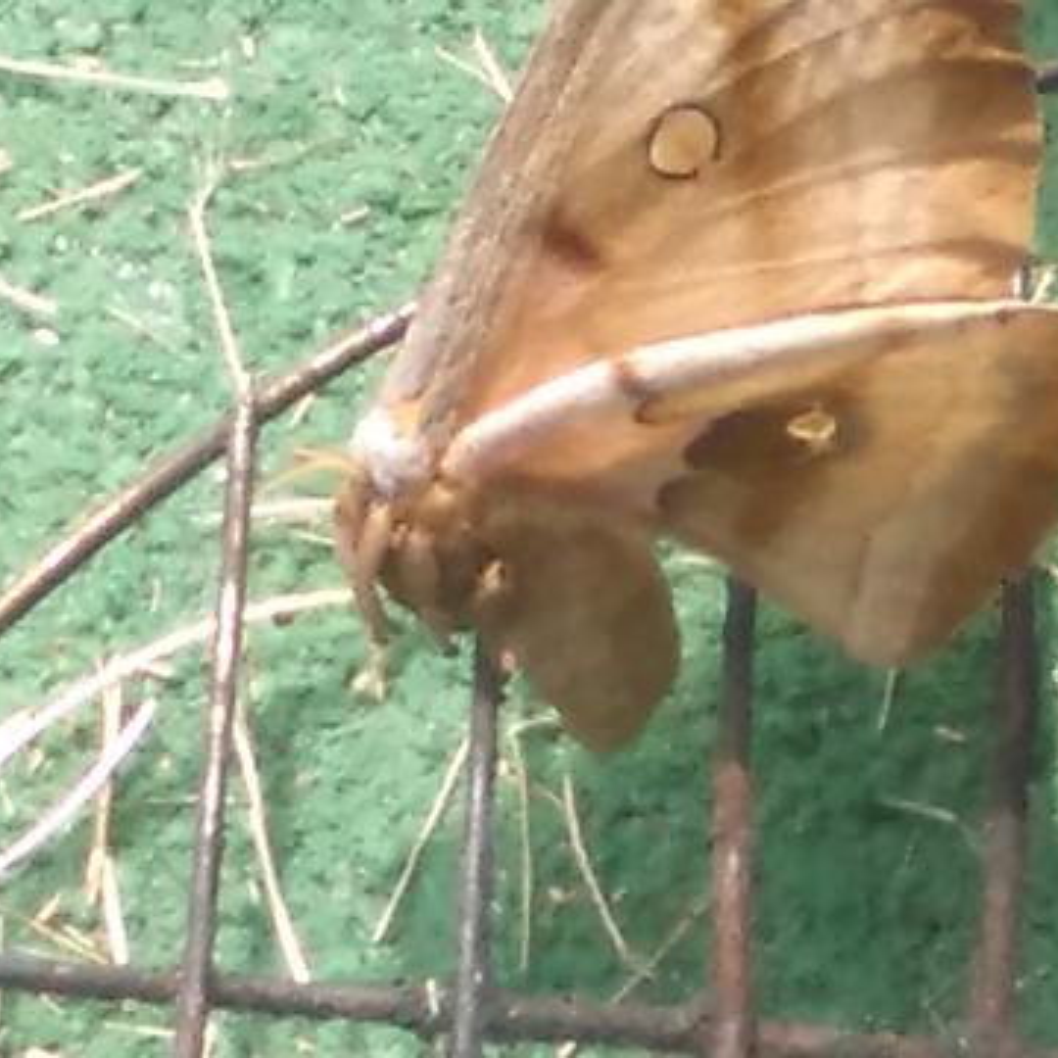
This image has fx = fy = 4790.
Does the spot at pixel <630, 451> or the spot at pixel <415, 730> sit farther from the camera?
The spot at pixel <415, 730>.
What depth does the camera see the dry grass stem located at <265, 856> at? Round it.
Roughly 44 centimeters.
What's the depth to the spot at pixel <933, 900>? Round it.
Roughly 43 centimeters.
